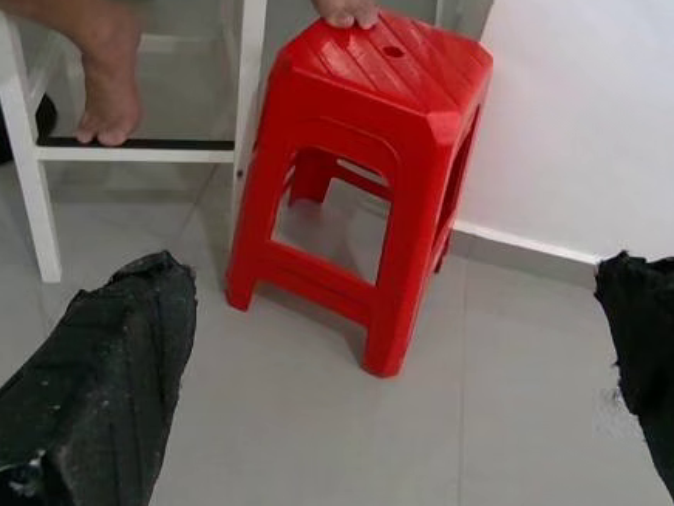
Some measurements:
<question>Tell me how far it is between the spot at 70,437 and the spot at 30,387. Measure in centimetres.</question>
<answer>~1.0 cm</answer>
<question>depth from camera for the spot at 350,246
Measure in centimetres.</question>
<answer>~116.5 cm</answer>
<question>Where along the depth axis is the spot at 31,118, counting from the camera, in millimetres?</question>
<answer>~846 mm</answer>
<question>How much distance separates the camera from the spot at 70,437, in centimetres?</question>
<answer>~6.4 cm</answer>
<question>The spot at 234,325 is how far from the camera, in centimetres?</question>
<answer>~101.7 cm</answer>
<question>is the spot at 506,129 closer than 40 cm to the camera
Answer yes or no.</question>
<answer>no</answer>
